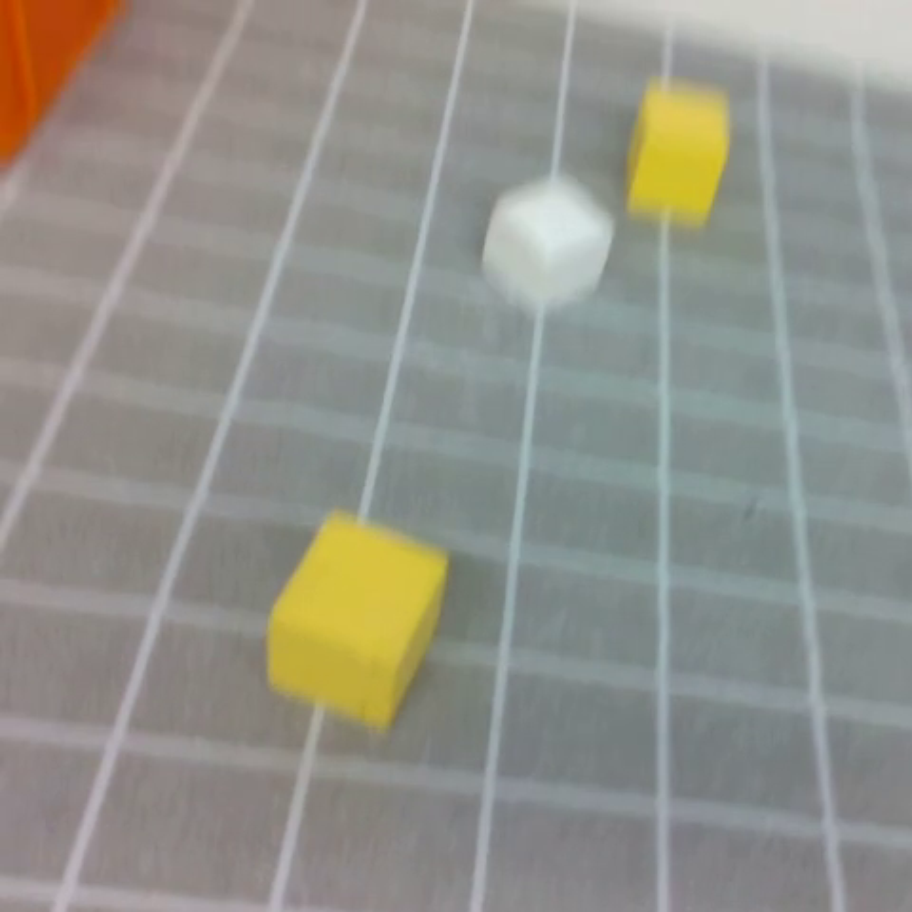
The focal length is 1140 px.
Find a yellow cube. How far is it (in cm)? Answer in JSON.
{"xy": [356, 612], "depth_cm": 29.4}
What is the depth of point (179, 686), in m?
0.309
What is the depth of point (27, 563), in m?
0.324
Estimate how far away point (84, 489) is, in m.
0.343
